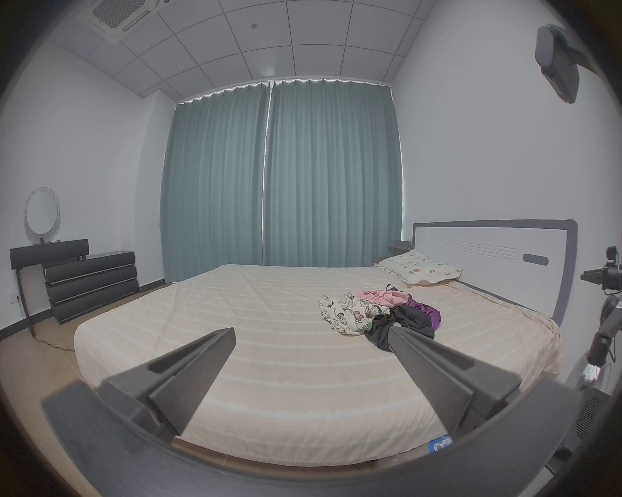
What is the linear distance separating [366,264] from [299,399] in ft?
6.125

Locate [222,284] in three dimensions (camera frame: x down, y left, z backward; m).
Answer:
(0.242, 0.584, -1.038)

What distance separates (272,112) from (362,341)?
253.5 centimetres

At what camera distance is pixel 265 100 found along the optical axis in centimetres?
176.8

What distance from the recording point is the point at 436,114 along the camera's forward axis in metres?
1.027

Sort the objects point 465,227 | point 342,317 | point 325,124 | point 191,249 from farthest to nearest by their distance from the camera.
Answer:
point 191,249, point 325,124, point 465,227, point 342,317

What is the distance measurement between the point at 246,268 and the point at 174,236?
1478 mm

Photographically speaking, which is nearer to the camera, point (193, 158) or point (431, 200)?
point (431, 200)

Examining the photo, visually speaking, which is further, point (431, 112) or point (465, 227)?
point (431, 112)

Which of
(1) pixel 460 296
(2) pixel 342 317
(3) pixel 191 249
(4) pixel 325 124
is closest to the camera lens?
(2) pixel 342 317

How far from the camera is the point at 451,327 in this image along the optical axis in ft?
1.641

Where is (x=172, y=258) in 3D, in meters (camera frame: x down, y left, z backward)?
(0.151, 2.022, -2.057)

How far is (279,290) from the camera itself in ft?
3.175

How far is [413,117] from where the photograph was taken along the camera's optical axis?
4.533 feet

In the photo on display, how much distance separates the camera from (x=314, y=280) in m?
1.212

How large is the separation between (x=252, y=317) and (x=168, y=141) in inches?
117.21

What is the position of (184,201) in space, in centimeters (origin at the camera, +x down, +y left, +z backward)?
(-64.6, 173.0, -195.1)

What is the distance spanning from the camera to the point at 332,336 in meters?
0.540

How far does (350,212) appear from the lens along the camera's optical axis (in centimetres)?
193.0

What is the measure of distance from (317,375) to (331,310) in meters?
0.304

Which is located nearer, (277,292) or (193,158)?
(277,292)

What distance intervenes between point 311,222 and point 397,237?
109.3 cm

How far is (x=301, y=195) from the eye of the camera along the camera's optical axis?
1.918m
